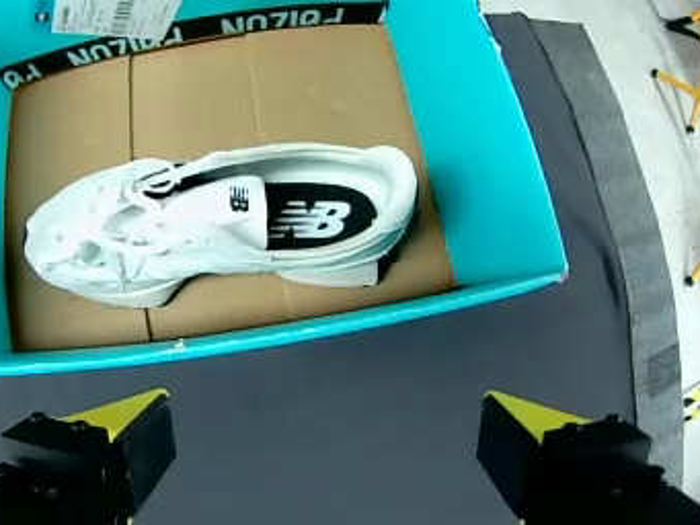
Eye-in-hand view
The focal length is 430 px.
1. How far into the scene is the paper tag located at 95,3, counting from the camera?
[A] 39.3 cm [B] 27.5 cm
B
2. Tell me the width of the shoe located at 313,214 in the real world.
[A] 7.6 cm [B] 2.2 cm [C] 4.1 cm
A
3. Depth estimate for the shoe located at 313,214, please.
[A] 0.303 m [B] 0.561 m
A
